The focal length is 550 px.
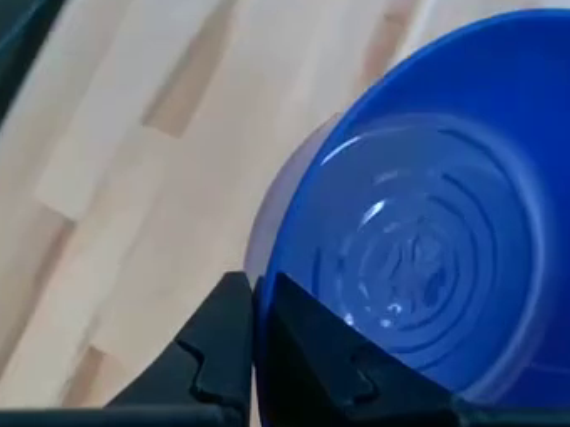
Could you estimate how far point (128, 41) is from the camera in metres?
0.333

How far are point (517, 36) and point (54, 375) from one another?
0.276 metres

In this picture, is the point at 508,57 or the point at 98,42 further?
the point at 98,42

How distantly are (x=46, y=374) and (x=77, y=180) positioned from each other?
11.5cm

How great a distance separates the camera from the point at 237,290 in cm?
9.4

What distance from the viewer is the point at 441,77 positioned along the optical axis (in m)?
0.131

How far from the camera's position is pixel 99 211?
1.013ft

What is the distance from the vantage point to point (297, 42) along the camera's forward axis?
303 millimetres

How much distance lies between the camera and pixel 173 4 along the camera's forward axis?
33.1 centimetres

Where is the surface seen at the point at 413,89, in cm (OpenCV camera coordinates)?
(2.9, -2.9, 13.1)

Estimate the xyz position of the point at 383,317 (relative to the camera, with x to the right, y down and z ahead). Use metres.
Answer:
(0.024, 0.026, 0.144)

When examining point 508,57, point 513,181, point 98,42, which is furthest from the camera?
point 98,42

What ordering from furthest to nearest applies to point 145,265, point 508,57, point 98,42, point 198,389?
point 98,42
point 145,265
point 508,57
point 198,389

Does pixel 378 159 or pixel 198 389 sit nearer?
pixel 198 389

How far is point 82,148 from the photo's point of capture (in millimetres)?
323

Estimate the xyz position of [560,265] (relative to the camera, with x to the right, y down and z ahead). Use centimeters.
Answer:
(7.1, 1.3, 15.3)

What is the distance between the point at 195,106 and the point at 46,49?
12.9 cm

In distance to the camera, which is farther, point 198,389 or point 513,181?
point 513,181

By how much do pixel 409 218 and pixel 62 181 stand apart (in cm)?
24.5

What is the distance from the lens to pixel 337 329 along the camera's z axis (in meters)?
0.081

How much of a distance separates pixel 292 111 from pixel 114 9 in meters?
0.148

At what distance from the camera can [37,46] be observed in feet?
1.145

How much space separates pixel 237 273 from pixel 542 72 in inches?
3.27
